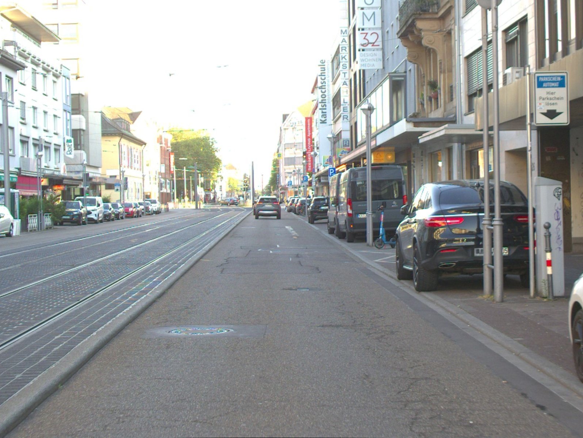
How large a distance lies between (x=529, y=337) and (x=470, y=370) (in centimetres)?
250

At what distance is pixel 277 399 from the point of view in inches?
373

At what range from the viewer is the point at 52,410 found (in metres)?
8.97

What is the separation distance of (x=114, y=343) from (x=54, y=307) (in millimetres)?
4268

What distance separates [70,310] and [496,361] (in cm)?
692

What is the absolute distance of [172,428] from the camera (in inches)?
330

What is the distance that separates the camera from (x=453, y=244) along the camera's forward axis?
1878cm

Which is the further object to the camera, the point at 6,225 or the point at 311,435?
the point at 6,225

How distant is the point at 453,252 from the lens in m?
18.7

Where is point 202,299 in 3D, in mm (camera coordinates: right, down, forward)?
(-1374, 1224, 19150)

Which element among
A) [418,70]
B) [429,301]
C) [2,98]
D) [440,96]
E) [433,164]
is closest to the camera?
[429,301]

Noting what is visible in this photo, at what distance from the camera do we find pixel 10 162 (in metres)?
74.0

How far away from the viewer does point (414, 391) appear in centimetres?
1001

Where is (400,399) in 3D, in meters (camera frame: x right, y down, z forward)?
(0.84, 1.37, 9.58)

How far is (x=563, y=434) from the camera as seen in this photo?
8.19m

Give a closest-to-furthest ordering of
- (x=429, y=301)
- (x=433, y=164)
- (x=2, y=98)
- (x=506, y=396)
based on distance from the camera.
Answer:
(x=506, y=396)
(x=429, y=301)
(x=433, y=164)
(x=2, y=98)

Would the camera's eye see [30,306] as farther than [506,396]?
Yes

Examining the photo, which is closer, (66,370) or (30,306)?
(66,370)

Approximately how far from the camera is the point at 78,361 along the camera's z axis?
440 inches

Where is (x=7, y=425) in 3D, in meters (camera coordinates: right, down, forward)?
(-1.82, 1.31, 7.95)

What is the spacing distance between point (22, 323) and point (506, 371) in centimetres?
625

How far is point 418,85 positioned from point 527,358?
45443 mm

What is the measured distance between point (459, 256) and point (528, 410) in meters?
9.72
